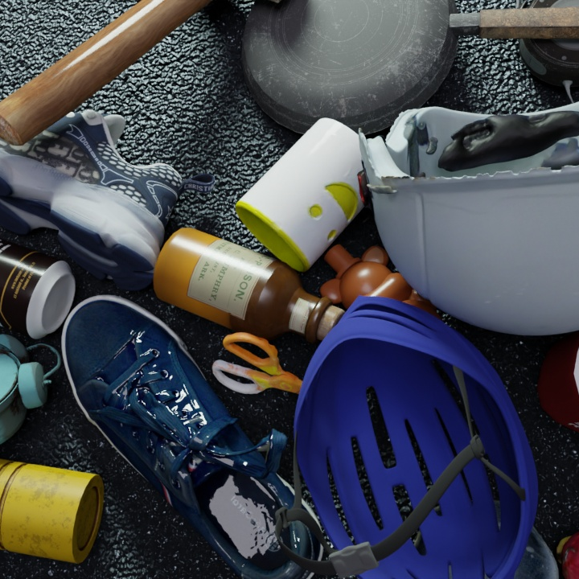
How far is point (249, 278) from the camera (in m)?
0.576
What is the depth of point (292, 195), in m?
0.587
